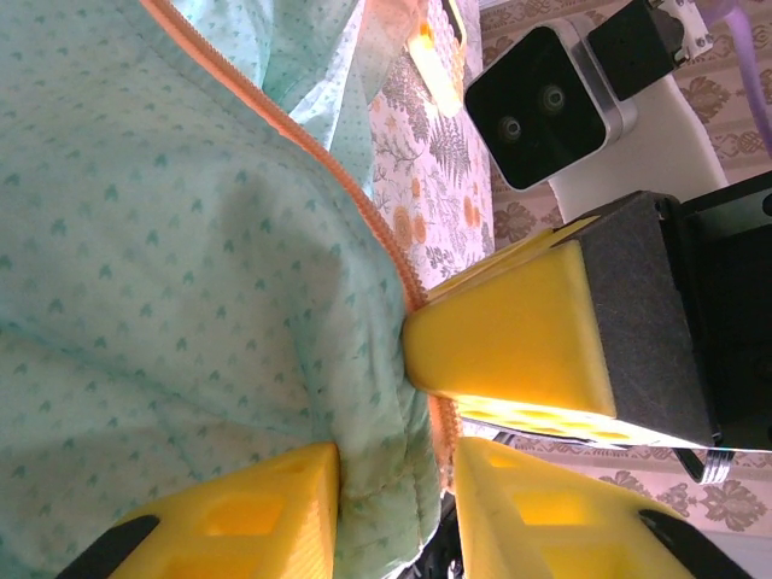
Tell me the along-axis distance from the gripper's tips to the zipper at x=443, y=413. That'd be 12 millimeters.
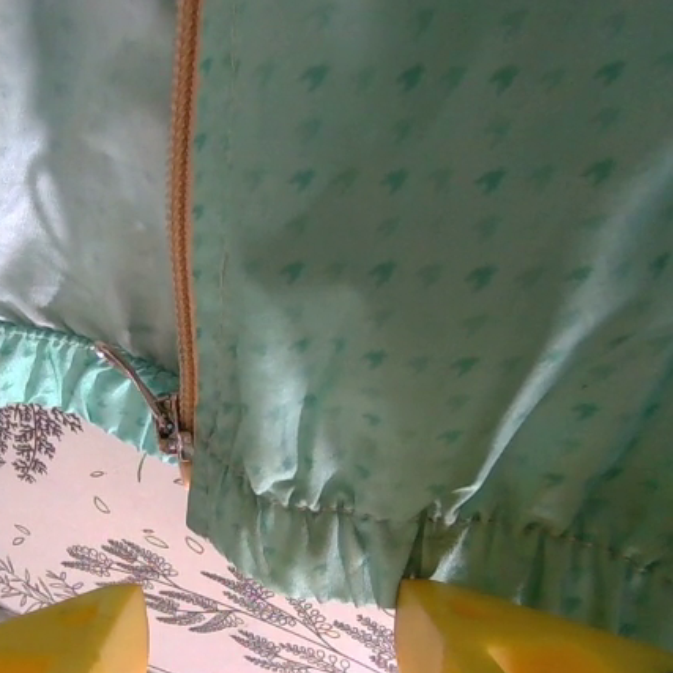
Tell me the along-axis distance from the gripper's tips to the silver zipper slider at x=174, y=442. That'd be 33 millimeters.
